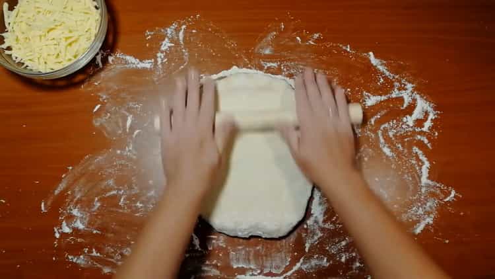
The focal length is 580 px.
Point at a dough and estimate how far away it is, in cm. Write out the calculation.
Location: (257, 164)
Endpoints: (255, 72), (258, 235)
Apparent span = sqrt((258 - 255)**2 + (235 - 72)**2) = 163 px
Real span ~ 24.7 cm
Depth = focal length * real span / apparent span = 580 * 24.7 / 163 = 87.9 cm
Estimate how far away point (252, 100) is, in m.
0.880
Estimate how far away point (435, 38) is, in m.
0.939
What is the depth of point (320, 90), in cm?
87.6
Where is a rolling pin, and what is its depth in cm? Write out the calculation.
Location: (269, 118)
Endpoints: (154, 124), (362, 112)
Apparent span = sqrt((362 - 154)**2 + (124 - 112)**2) = 208 px
Real span ~ 30.7 cm
Depth = focal length * real span / apparent span = 580 * 30.7 / 208 = 85.6 cm
